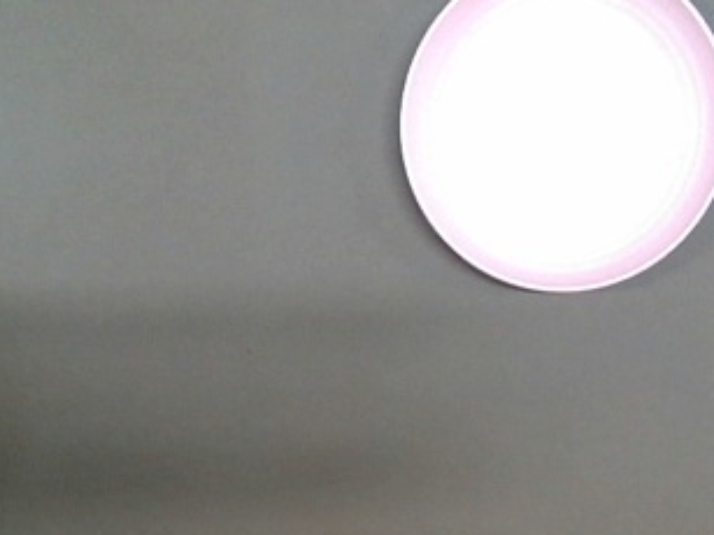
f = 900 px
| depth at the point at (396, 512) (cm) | 59.7 |
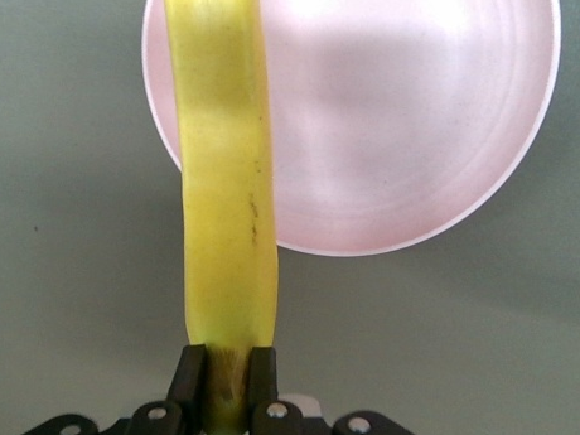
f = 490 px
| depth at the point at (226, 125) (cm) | 13.4 |
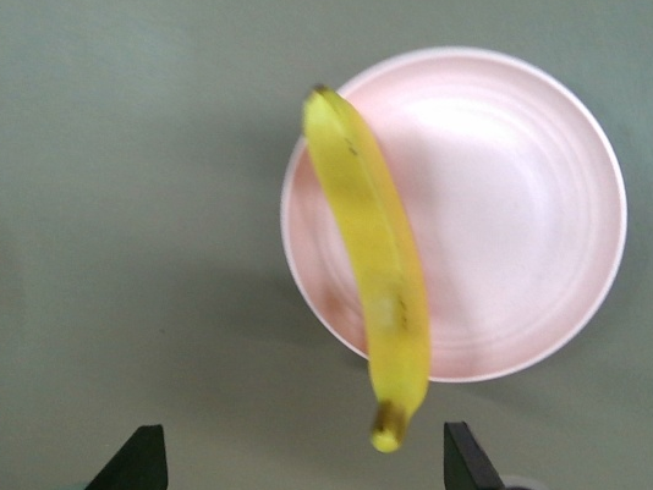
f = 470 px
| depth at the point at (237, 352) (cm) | 37.2 |
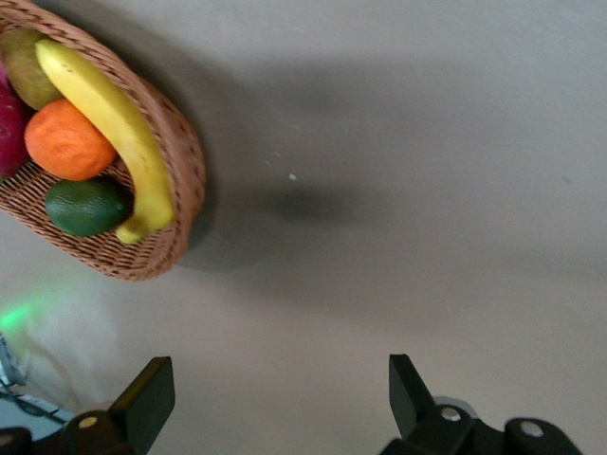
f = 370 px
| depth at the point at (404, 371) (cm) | 13.1 |
